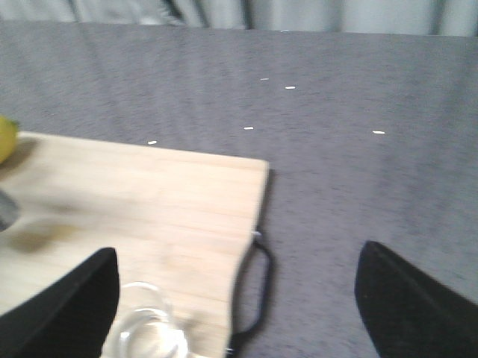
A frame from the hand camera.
can u tell if the lemon is left or right of gripper
a. right b. left
Answer:
b
How far away from the viewer does the lemon sit?
a. 1513 millimetres b. 390 millimetres c. 768 millimetres
Answer:
b
